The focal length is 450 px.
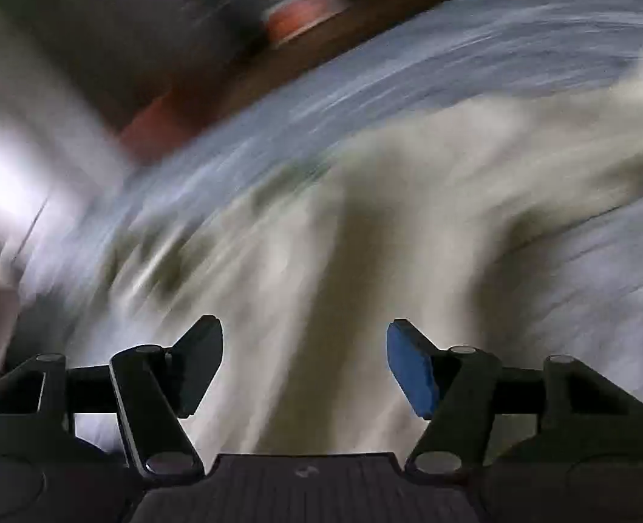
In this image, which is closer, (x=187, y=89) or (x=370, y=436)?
(x=370, y=436)

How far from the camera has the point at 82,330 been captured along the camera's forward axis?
534 millimetres

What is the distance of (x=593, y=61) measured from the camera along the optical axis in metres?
0.292

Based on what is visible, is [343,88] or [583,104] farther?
[343,88]

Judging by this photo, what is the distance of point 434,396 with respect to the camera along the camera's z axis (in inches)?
3.72

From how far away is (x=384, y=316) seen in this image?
29.3 centimetres

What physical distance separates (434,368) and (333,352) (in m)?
0.207

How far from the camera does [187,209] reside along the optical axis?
52.7 centimetres

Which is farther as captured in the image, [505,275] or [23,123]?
[23,123]

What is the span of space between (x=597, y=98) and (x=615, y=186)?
0.250 ft

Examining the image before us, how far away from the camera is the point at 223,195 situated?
49.4 cm

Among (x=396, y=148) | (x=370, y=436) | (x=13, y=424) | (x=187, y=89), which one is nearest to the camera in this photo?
(x=13, y=424)

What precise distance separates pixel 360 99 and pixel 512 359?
31.5 centimetres

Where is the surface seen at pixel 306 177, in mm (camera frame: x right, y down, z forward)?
(-14, -80, 423)

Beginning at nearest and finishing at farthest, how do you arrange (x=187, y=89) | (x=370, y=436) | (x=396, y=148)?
1. (x=370, y=436)
2. (x=396, y=148)
3. (x=187, y=89)

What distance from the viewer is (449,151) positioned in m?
0.334

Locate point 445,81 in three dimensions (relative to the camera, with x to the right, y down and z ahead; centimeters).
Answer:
(11.8, -16.7, 38.6)

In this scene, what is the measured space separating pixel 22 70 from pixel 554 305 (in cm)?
132.3

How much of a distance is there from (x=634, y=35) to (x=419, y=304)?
0.960ft

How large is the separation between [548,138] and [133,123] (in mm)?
1175

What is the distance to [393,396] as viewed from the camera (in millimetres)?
263

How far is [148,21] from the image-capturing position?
1.060 m

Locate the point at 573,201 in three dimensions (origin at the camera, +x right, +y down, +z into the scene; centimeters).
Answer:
(16.6, -3.6, 26.0)
